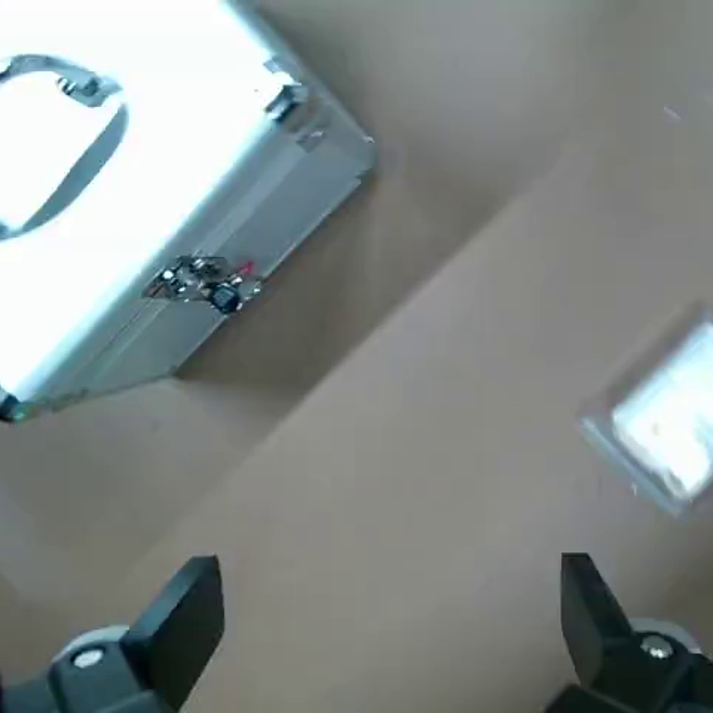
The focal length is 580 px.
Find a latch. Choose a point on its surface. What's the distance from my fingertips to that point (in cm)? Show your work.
Where the fingertips would meet: at (396, 560), depth ≈ 15.6 cm
Latch: at (193, 278), depth ≈ 32.1 cm
Forward = object depth - fingertip depth = 32.1 - 15.6 = 16.5 cm
Right of the fingertips ≈ -12.3 cm
Down from the fingertips ≈ -10.0 cm
Total distance = √(forward² + right² + down²) = √(16.5² + (-12.3)² + (-10.0)²) = 22.9 cm
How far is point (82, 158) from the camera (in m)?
0.286
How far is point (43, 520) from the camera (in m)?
0.503
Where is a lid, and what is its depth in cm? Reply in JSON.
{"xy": [183, 63], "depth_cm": 27.2}
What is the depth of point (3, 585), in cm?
51.9
